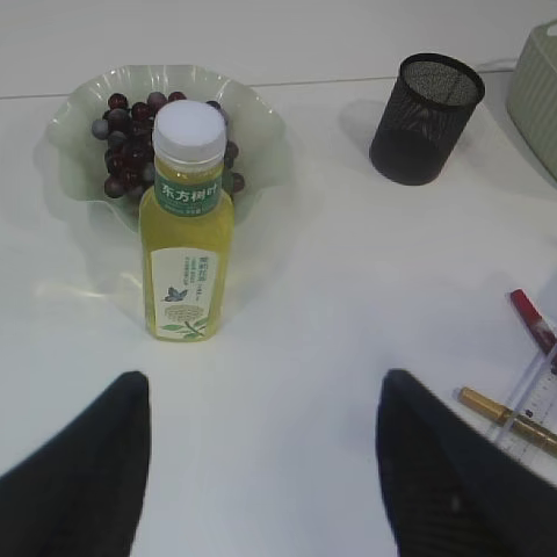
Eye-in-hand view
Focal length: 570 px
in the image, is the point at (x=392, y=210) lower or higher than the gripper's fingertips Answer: In the image, the point at (x=392, y=210) appears higher than the gripper's fingertips.
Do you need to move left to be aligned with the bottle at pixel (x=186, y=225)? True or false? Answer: true
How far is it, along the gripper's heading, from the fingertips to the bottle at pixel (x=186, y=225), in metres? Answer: Looks like 0.233 metres.
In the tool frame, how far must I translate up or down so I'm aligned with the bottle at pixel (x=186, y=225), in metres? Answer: It's 0.034 metres down in the gripper's frame.
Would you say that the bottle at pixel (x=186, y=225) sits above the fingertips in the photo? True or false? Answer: True.
